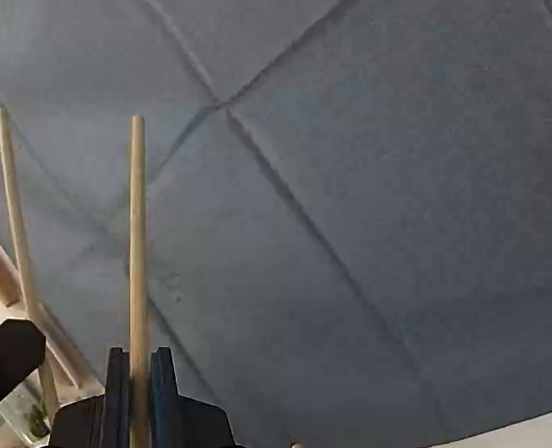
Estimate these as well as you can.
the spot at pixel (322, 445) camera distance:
42.5 cm
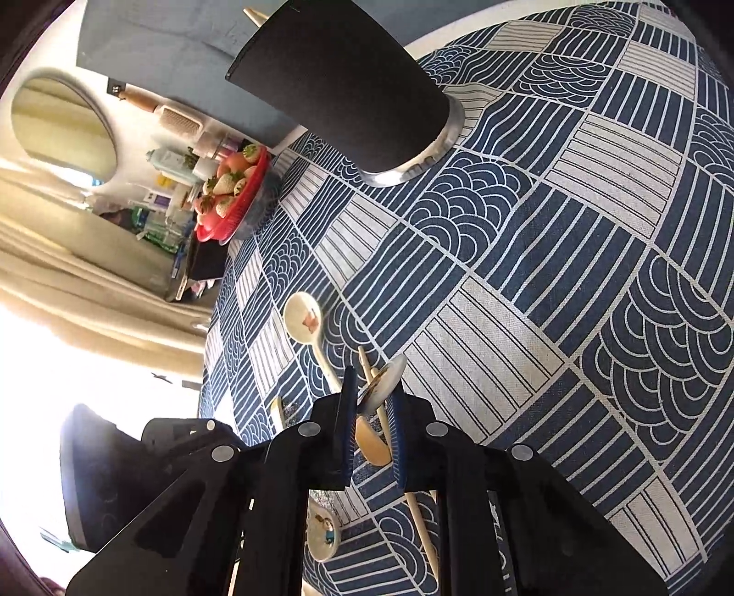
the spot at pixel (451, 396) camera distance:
13.9 cm
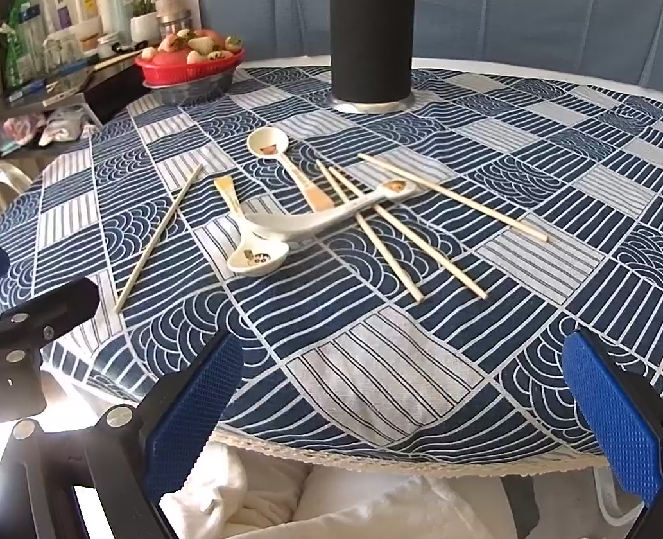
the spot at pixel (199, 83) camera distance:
51.1 cm
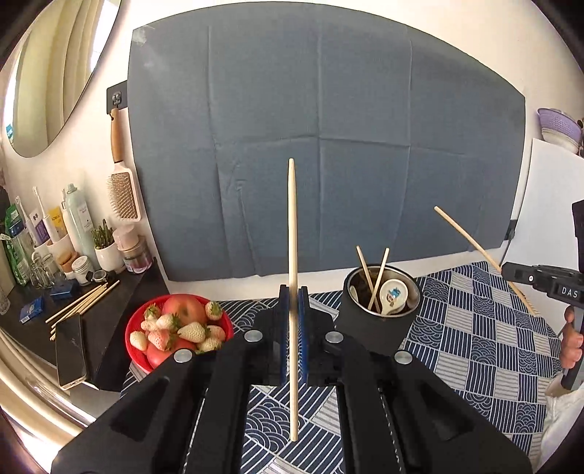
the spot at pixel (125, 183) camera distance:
36.2 cm
